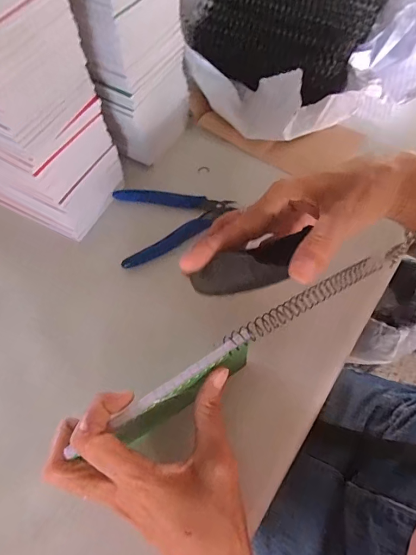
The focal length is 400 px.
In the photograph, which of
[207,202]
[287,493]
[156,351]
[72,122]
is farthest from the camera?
[287,493]

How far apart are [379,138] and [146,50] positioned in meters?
0.266

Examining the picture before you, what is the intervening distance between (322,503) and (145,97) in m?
0.446

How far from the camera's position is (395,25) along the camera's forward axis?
40.0 cm

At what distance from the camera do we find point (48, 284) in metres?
0.375

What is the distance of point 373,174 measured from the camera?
26.5 cm

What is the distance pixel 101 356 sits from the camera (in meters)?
0.350

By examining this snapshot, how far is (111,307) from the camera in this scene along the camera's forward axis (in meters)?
0.365

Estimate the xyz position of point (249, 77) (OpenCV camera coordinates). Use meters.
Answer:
(0.044, -0.213, 0.425)

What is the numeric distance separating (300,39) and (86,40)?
201mm

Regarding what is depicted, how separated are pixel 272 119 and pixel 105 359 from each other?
0.940 ft

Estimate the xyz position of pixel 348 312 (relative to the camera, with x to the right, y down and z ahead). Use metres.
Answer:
(0.121, 0.030, 0.343)

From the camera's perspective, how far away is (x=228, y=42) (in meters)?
0.404

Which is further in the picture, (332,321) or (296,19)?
(296,19)

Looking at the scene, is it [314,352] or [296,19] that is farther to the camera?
[296,19]

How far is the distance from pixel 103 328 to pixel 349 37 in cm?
35.3

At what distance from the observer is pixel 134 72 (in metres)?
0.337

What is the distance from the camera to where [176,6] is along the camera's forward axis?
1.112 ft

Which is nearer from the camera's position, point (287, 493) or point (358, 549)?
point (358, 549)

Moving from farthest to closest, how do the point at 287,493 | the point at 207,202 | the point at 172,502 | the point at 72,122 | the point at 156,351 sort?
1. the point at 287,493
2. the point at 207,202
3. the point at 156,351
4. the point at 72,122
5. the point at 172,502

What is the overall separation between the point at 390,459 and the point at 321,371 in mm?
141

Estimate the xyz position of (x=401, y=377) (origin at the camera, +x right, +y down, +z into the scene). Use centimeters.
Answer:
(53.6, 27.6, 110.3)

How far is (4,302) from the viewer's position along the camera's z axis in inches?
14.63
